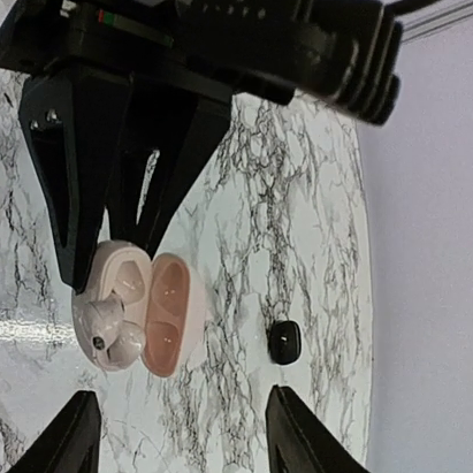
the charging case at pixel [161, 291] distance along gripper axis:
2.1 inches.
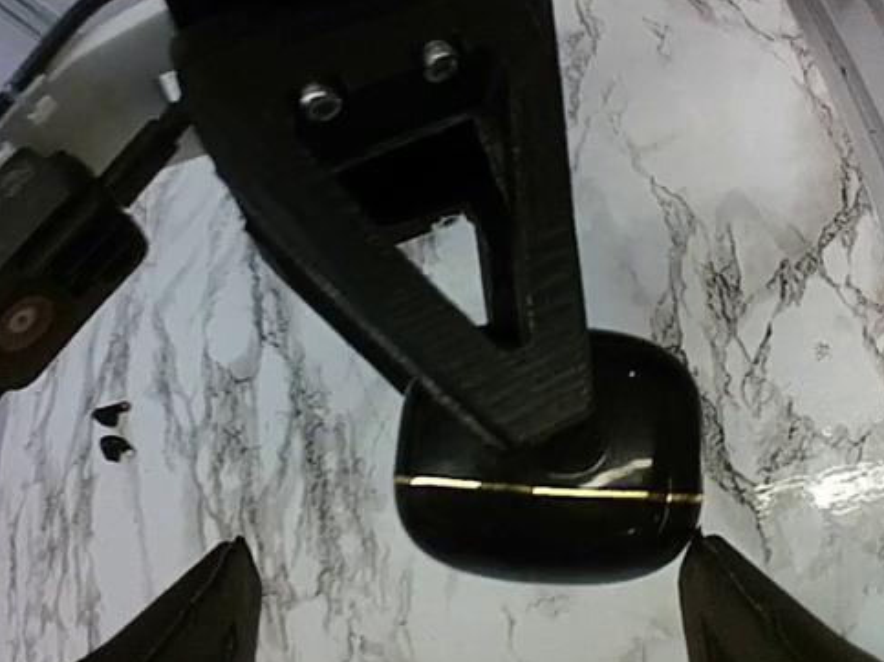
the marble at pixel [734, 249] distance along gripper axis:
5.6 inches.
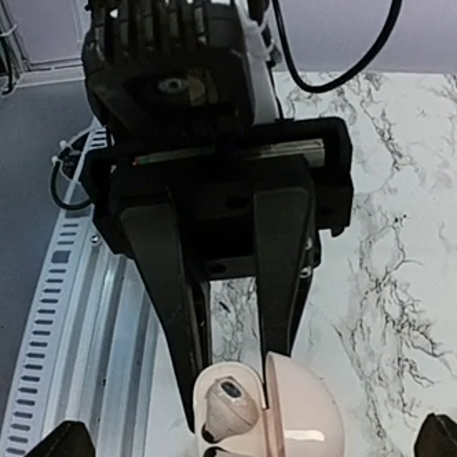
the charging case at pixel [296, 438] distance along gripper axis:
0.4 inches.
